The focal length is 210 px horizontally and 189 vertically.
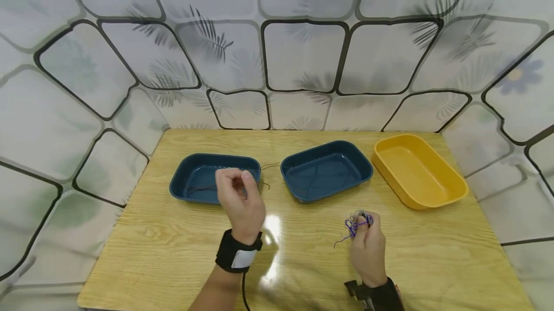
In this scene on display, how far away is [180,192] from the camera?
60.7 cm

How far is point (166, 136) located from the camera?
774 millimetres

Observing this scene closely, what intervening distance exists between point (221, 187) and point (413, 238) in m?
0.510

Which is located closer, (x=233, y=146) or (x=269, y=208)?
(x=269, y=208)

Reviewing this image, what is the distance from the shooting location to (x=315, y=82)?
572 mm

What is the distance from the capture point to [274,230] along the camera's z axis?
552 mm

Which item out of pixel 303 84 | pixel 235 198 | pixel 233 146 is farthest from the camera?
pixel 233 146

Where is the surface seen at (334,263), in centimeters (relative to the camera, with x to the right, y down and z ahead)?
(14.1, 29.0, 49.9)

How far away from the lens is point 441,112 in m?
0.652

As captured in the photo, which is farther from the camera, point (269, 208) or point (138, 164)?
point (138, 164)

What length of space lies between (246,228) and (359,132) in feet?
1.881

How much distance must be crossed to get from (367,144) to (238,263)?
0.561 metres

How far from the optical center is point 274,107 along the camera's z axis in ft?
2.193

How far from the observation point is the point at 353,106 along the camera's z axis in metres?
0.643

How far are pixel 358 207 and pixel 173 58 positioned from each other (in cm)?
66.8

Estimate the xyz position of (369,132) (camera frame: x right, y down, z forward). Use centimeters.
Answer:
(33.1, -9.0, 73.9)

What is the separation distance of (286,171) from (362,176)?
0.223 metres

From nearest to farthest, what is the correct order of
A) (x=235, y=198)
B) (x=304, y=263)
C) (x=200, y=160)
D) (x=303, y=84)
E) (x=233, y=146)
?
(x=235, y=198) → (x=304, y=263) → (x=303, y=84) → (x=200, y=160) → (x=233, y=146)

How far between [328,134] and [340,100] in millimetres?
156

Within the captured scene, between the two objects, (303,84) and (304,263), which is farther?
(303,84)

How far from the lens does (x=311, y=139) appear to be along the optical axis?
0.735 meters

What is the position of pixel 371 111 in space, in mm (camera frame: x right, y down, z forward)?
(302, -152, 656)

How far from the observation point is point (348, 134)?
736 mm
